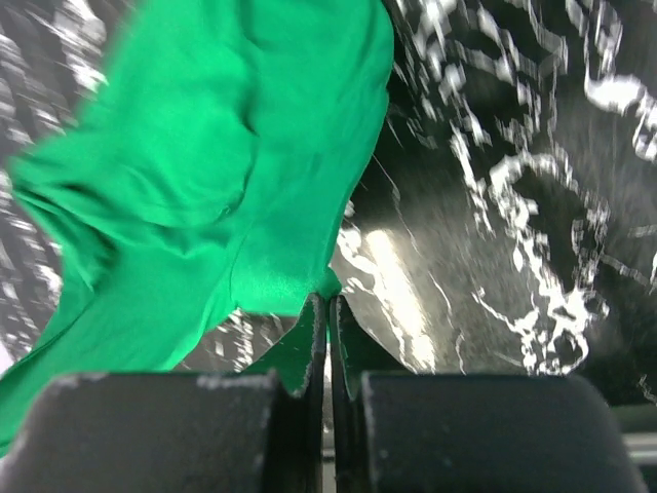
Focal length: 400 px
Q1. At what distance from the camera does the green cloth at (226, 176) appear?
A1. approx. 37.5 centimetres

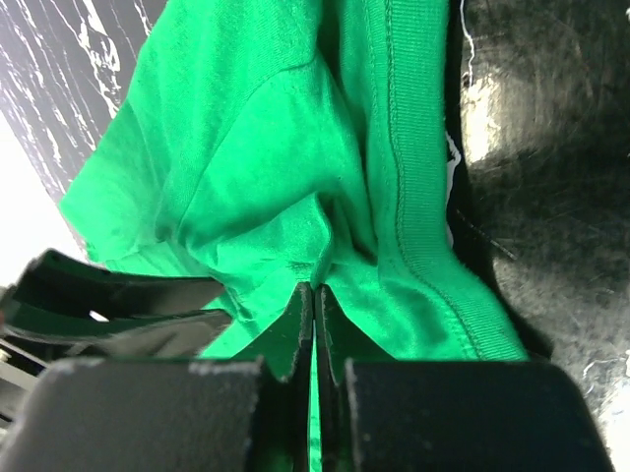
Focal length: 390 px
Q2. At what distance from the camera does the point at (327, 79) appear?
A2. approx. 12.7 centimetres

